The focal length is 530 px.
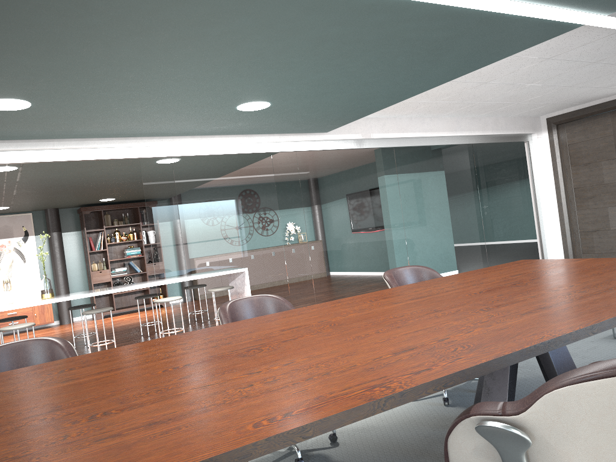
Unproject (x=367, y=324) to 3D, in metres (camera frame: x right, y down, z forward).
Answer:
(0.22, 0.34, 1.95)

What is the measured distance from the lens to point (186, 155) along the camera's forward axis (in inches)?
187

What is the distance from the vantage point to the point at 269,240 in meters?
5.14

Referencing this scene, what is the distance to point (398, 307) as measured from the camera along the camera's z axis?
225cm

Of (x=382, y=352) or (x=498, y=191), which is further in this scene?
(x=498, y=191)

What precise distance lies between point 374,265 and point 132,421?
4.70 m

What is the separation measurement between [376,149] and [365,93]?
1.92 metres

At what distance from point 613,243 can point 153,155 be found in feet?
18.2

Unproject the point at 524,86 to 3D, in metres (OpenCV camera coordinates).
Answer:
(2.11, -1.41, 5.20)

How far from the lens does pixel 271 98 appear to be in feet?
12.4

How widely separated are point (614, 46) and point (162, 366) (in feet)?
13.8

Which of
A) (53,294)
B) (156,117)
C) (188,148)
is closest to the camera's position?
(156,117)

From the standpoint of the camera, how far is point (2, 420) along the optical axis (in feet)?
4.37

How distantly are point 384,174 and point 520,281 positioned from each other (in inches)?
138

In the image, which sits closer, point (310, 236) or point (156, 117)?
point (156, 117)

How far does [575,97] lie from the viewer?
243 inches

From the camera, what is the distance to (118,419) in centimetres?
121

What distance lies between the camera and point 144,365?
1.76m

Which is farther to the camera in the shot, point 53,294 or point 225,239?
point 53,294

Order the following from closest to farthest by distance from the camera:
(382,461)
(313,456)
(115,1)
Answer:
(115,1) → (382,461) → (313,456)

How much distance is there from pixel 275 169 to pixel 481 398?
337 centimetres

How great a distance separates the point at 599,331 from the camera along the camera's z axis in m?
1.53

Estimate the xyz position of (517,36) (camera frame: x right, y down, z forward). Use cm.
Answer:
(122, -113, 310)
